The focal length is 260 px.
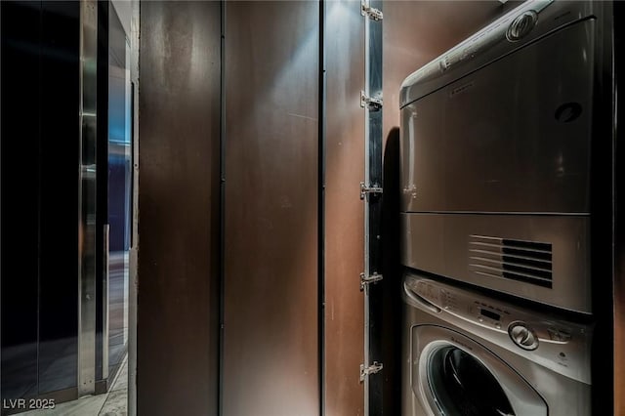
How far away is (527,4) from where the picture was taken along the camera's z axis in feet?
2.58

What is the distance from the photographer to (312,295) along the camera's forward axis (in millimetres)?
1213

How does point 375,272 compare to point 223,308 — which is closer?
point 223,308

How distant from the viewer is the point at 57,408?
141cm

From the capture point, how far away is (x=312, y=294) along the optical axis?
47.9 inches

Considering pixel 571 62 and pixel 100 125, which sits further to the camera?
pixel 100 125

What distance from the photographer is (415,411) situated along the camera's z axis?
1146 millimetres

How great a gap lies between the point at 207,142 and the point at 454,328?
1.19m

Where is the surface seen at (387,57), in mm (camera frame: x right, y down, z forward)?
(403, -813, 1393)

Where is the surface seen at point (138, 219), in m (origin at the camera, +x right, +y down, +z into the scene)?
(-0.63, 0.04, 0.93)

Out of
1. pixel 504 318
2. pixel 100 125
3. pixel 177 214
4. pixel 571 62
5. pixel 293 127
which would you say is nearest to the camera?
pixel 571 62

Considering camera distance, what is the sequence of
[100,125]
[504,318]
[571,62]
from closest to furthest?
[571,62] < [504,318] < [100,125]

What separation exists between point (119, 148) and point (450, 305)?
1776 mm

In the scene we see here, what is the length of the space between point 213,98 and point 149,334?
3.07ft

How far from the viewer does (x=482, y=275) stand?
0.88 meters

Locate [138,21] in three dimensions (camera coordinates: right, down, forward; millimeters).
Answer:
(-629, -671, 932)

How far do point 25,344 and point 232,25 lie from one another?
76.1 inches

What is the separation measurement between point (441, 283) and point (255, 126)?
1.02 metres

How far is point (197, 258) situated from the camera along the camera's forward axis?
1.01 m

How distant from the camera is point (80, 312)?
1476 mm

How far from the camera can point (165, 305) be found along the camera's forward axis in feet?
3.19

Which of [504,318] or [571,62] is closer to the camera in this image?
[571,62]

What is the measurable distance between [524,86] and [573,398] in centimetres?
85
